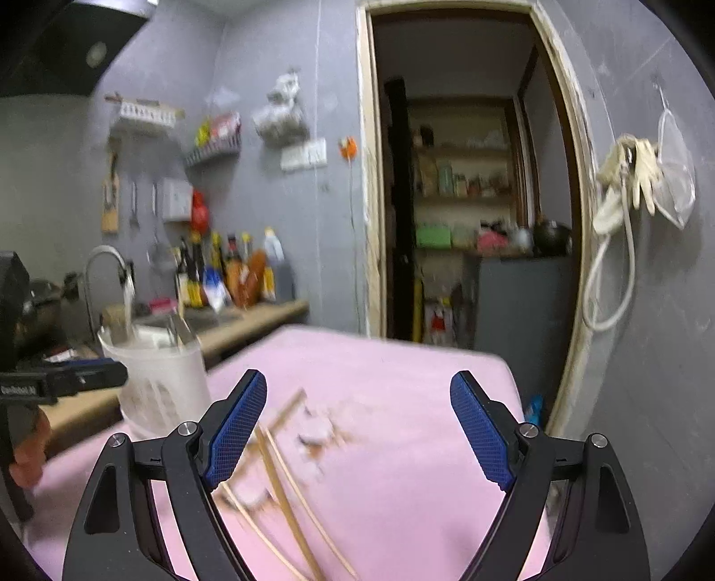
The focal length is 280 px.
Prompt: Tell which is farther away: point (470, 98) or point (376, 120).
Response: point (470, 98)

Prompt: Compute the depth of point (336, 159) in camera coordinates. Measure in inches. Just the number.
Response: 31.7

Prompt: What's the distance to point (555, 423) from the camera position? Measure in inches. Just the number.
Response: 29.2

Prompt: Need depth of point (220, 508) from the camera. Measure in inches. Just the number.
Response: 6.5

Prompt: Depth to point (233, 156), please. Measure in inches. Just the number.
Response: 36.6

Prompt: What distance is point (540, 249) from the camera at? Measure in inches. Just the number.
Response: 41.7

